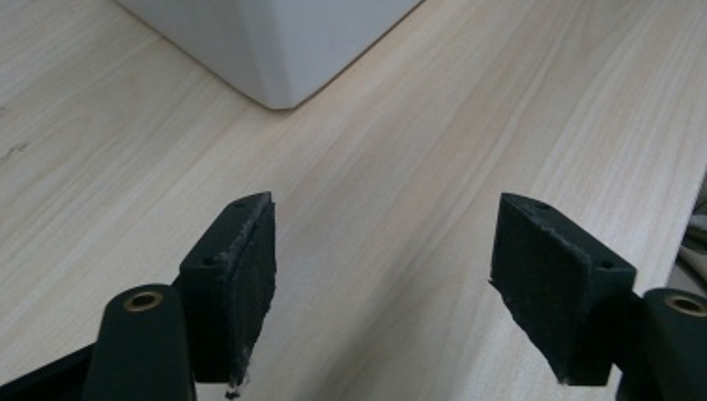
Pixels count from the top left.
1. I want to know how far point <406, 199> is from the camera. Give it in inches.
The camera is 6.9 inches from point <406, 199>.
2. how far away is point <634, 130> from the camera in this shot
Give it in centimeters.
19.1 centimeters or so.
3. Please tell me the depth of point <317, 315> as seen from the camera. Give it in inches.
Close to 6.1 inches.
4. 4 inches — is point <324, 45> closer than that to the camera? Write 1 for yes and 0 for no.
0
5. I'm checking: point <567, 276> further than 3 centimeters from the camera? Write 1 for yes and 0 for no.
1
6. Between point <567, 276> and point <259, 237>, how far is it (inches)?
That's roughly 2.4 inches.
